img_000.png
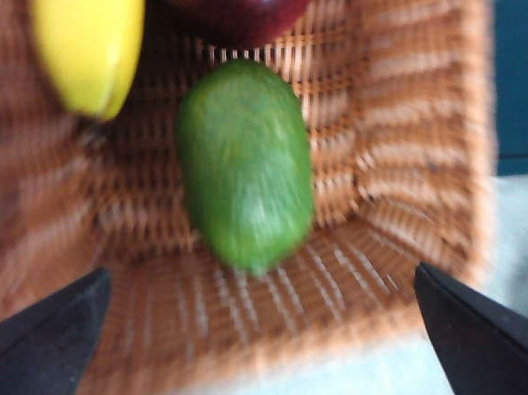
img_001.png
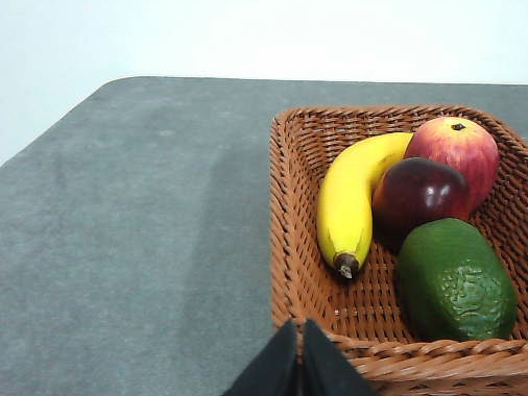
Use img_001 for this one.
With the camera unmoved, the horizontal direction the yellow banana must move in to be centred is left.
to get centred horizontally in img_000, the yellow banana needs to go right.
